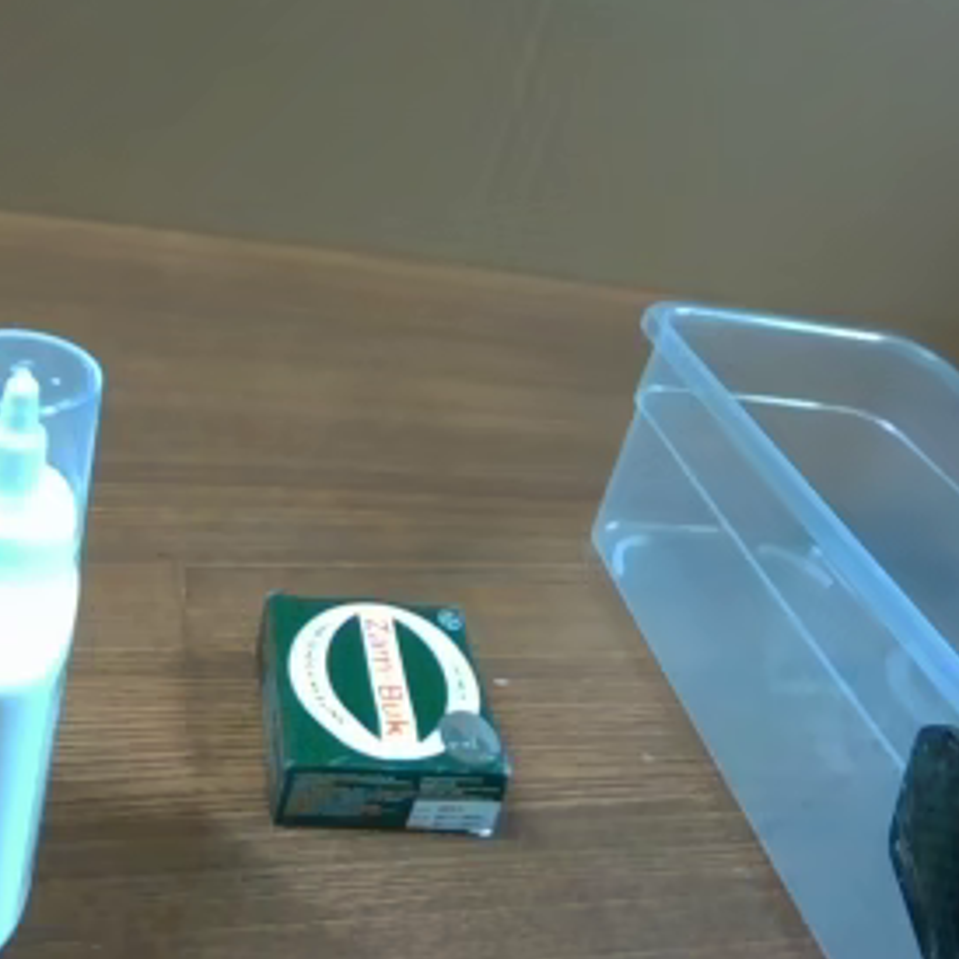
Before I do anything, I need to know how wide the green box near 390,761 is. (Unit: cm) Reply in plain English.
The width across the green box near 390,761 works out to 6 cm.

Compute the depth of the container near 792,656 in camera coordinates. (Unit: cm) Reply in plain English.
The container near 792,656 is at a depth of 32 cm.

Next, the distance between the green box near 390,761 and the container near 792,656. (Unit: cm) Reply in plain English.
The green box near 390,761 and the container near 792,656 sit about 12 cm from each other.

